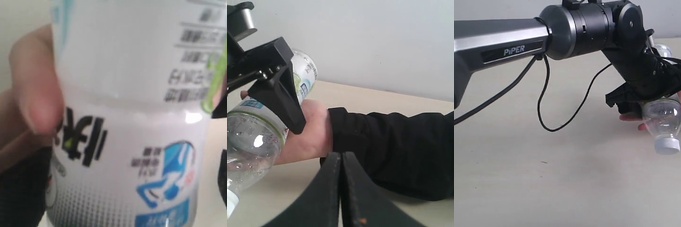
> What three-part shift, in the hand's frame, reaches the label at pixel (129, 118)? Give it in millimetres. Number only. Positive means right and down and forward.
-4, -42, -36
